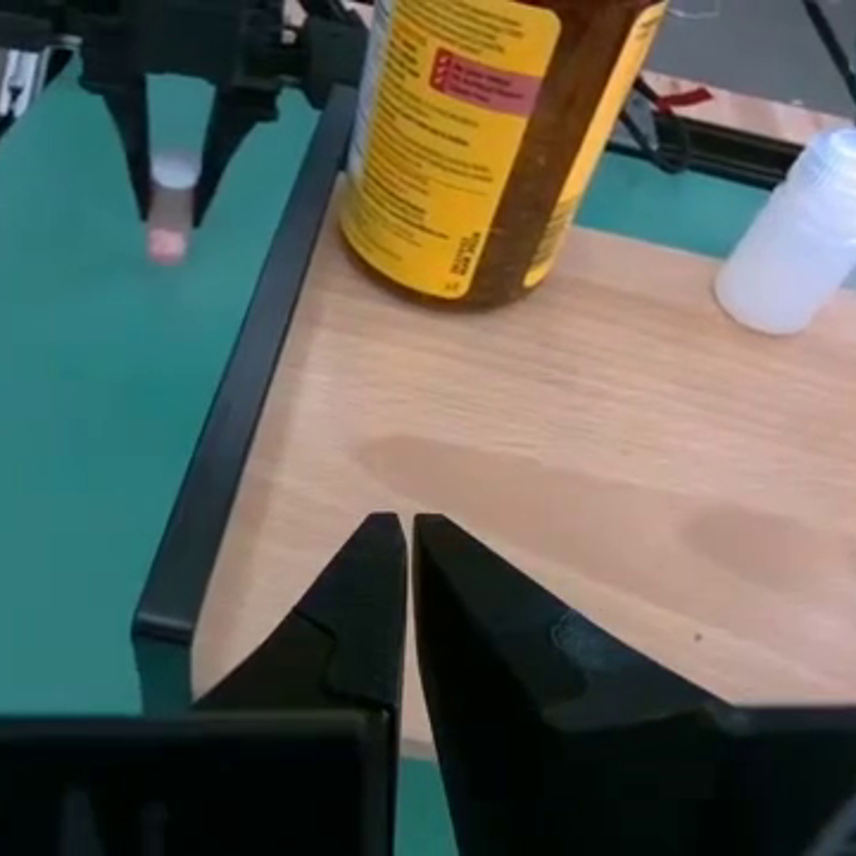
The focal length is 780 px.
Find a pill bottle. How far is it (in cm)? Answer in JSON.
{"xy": [500, 74], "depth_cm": 17.9}
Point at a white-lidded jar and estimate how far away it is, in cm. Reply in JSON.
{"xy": [854, 177], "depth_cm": 22.1}
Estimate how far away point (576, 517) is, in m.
0.198
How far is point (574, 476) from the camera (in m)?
0.207
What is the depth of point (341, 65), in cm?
35.4
